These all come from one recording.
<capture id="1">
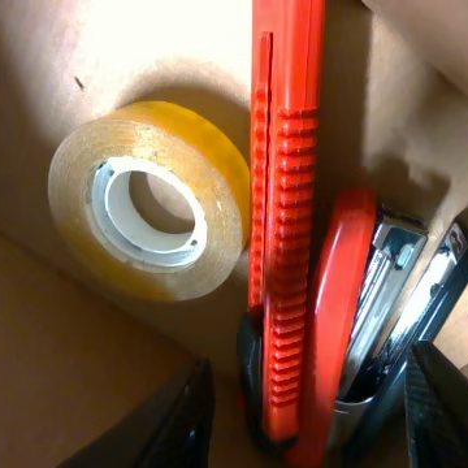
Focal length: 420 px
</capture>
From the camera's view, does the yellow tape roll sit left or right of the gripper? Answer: left
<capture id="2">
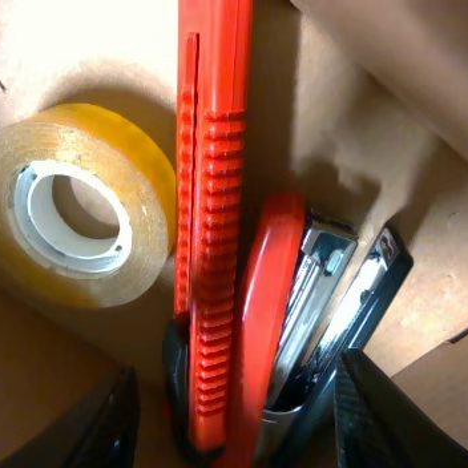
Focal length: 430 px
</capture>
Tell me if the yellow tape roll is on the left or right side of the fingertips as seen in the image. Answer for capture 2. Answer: left
